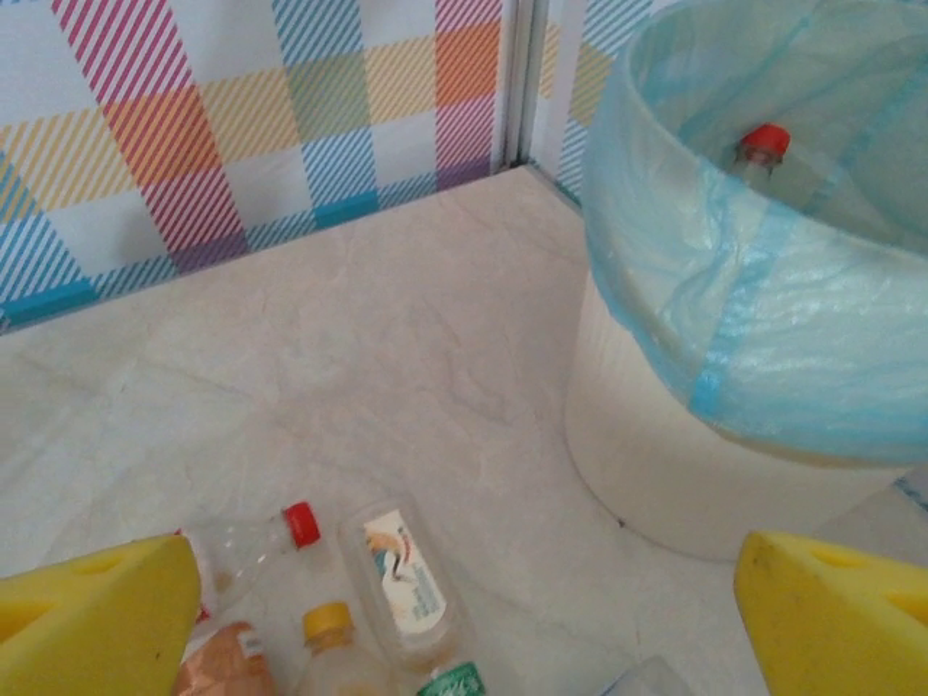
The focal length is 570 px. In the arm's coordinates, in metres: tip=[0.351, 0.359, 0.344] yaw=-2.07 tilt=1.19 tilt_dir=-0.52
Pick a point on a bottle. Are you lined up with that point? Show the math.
Bottle: at (342, 667)
Where the gripper would land if lowered vertically: below the picture
Gap right in the picture ≈ -0.057 m
Gap up in the picture ≈ 0.049 m
Picture right, in the arm's axes = (cos(yaw), sin(yaw)) = (cos(-2.07), sin(-2.07)) = (-0.479, -0.878)
Picture up, in the arm's axes = (-sin(yaw), cos(yaw)) = (0.878, -0.479)
Move = gap right · picture right + gap up · picture up = -0.057 · (-0.479, -0.878) + 0.049 · (0.878, -0.479) = (0.070, 0.027) m
New position = tip + move = (0.351, 0.359) + (0.070, 0.027) = (0.421, 0.386) m
Length of the move = √(0.070² + 0.027²) = 0.075 m
Lined up (within 0.02 m)? 0.075 ≥ 0.02, so no
